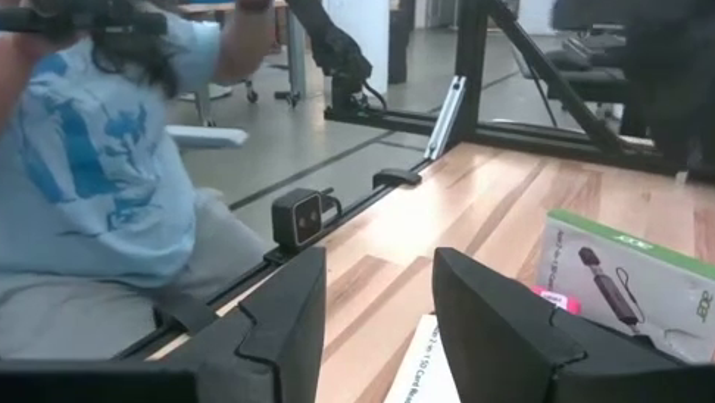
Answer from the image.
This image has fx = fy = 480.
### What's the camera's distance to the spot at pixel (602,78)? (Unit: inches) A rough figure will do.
Roughly 41 inches

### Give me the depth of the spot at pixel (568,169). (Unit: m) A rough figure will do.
Roughly 0.69 meters

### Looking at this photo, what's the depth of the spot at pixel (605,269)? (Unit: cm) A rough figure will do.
Roughly 33 centimeters

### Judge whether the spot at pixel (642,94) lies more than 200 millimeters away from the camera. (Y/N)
Y

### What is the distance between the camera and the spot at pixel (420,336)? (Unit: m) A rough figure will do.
Roughly 0.31 meters

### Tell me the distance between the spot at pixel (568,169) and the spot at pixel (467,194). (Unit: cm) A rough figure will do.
Roughly 19 centimeters

